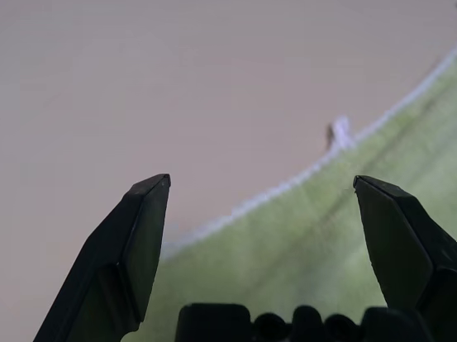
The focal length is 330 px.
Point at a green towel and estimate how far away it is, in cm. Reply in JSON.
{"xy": [294, 252], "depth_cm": 20.8}
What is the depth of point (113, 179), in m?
0.262
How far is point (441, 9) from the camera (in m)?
0.415
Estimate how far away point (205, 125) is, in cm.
29.5
